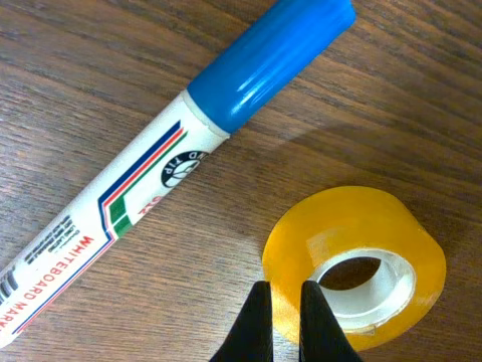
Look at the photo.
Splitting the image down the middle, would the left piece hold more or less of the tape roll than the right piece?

less

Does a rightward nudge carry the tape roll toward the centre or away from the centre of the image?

away from the centre

